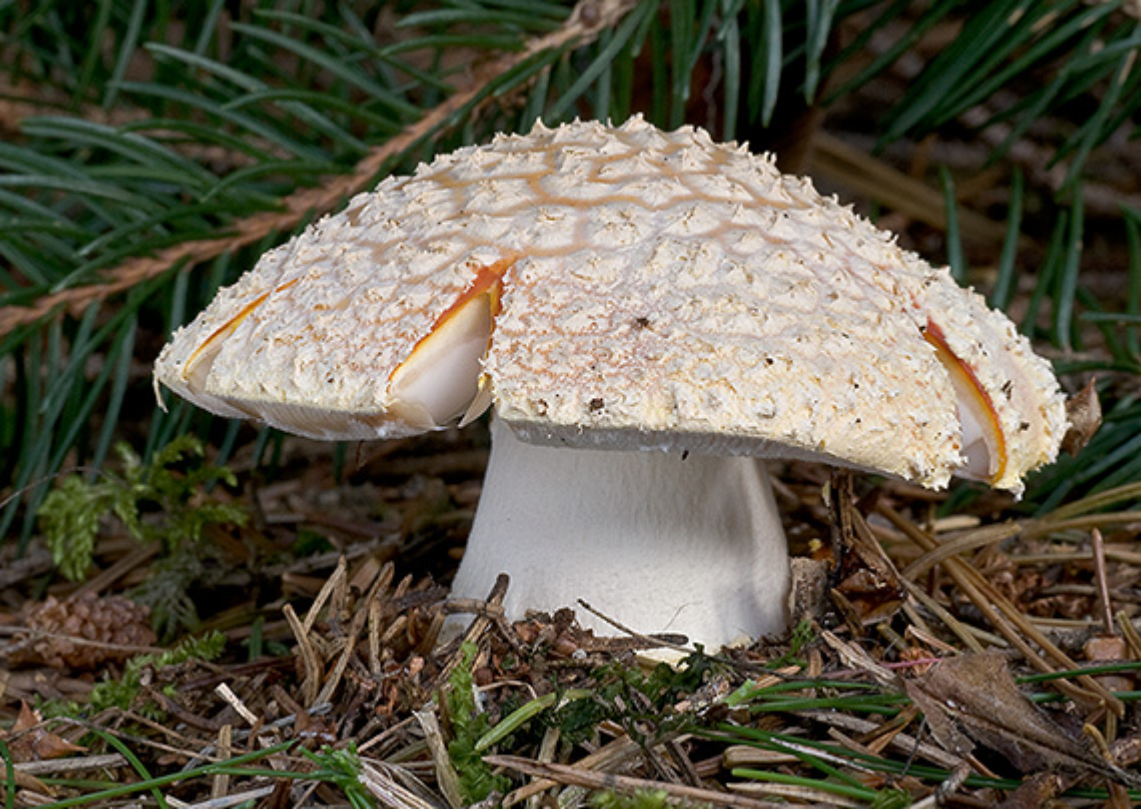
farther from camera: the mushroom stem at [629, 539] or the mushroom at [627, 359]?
The more distant is the mushroom stem.
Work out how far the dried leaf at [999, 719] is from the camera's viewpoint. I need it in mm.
Estimated at 192 millimeters.
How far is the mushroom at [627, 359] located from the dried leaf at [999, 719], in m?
About 0.058 meters apart.
